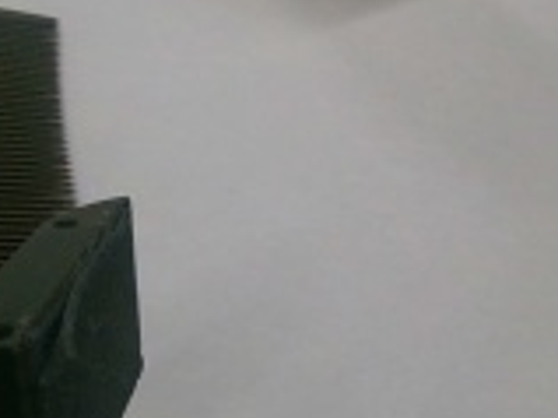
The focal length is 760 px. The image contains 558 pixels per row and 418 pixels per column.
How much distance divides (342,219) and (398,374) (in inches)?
2.03

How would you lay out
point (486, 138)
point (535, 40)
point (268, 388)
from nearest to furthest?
point (268, 388) → point (486, 138) → point (535, 40)

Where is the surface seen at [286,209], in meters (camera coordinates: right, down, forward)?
(0.002, 0.000, 0.225)

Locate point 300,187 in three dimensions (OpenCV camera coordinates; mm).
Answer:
(7, -6, 232)

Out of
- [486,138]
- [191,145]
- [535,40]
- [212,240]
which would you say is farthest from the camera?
[535,40]

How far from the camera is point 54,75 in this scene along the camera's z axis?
23.1 cm

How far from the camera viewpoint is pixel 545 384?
21.0cm

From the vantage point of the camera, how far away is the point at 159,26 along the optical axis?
10.33 inches

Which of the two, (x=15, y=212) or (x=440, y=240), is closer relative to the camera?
(x=15, y=212)

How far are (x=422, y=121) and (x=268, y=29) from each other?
6.5cm

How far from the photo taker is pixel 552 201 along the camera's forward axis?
0.26 m

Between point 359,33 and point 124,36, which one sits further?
point 359,33

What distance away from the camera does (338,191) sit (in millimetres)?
236

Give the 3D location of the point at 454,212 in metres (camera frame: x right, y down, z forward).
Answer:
(0.057, 0.001, 0.245)

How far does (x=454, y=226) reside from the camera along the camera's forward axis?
241mm

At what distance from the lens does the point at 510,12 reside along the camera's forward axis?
33.8cm

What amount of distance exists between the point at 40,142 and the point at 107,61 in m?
0.04

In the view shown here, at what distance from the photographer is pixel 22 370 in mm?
69

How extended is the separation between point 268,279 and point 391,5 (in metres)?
0.16

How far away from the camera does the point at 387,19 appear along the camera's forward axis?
30.6 centimetres

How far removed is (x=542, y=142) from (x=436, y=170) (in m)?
0.05

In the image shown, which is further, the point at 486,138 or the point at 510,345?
the point at 486,138

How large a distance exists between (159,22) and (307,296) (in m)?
0.12
